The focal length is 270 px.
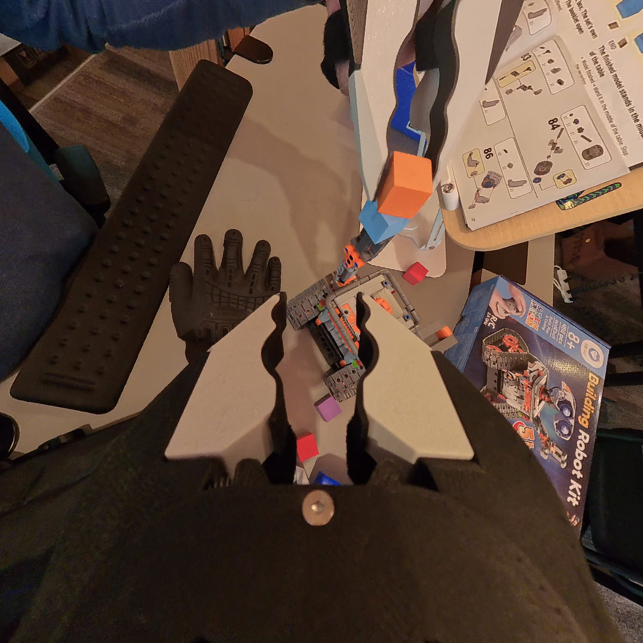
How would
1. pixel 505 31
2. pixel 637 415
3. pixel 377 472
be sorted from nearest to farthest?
pixel 377 472, pixel 505 31, pixel 637 415

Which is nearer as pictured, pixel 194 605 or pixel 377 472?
pixel 194 605

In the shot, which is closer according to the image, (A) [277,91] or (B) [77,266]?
(B) [77,266]

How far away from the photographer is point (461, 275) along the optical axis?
0.499 metres

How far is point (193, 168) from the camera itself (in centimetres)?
42.5

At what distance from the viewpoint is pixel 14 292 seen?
0.263 metres

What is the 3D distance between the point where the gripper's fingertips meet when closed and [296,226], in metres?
0.340

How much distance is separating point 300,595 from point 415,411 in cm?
4.6

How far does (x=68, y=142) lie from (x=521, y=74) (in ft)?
7.264

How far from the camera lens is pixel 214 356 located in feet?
0.294

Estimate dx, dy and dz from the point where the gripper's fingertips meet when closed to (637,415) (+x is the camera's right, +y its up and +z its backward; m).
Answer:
(2.115, -0.641, -1.654)

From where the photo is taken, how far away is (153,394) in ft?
1.127

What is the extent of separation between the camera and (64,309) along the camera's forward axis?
0.325 metres

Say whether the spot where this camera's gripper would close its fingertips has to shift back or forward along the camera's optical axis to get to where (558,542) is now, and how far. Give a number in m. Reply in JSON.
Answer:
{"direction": "back", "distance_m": 0.104}

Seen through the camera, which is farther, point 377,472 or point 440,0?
point 440,0

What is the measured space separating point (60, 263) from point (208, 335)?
0.183 metres

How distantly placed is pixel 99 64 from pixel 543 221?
8.874 ft

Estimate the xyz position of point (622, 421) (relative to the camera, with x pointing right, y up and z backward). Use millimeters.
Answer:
(1973, -655, -1767)

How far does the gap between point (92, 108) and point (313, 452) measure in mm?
2392

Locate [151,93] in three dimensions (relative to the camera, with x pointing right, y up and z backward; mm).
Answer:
(-1110, 1487, -1758)

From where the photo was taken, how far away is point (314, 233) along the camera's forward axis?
18.11 inches

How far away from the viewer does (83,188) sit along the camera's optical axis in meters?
0.820

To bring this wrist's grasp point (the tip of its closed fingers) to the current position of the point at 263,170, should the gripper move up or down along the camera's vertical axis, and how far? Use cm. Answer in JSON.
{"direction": "up", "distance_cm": 25.0}

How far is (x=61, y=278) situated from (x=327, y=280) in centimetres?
32.5

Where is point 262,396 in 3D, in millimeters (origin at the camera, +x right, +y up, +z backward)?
(-17, -21, -76)

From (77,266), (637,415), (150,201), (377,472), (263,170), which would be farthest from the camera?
(637,415)

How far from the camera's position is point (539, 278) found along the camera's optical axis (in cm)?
53.9
